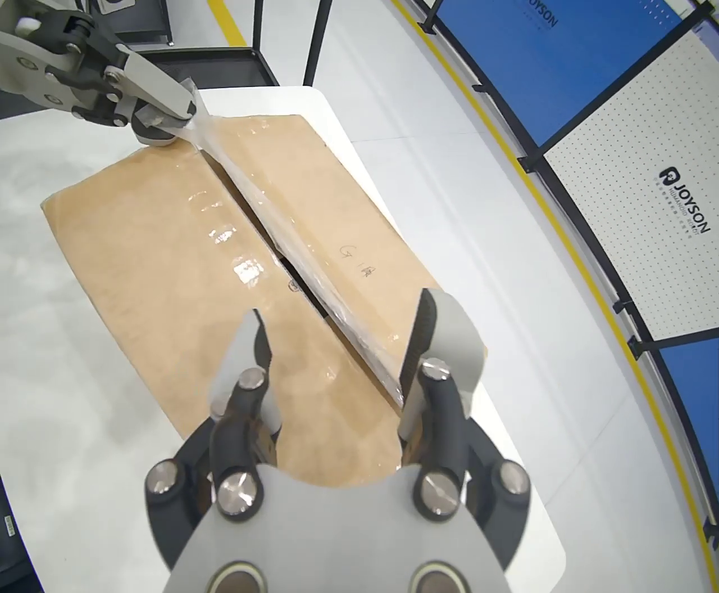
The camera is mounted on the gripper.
The camera sees the spot at (604,314) at a depth of 1.54 m.
The spot at (397,57) lies at roughly 1.62 m from the camera.
As far as I can tell, the spot at (136,304) is 0.18 m from the camera.
The distance from the camera to the spot at (566,216) comes out to 1.69 m.
The spot at (60,159) is at a depth of 0.35 m.
Looking through the camera, the spot at (615,429) is about 1.35 m away.
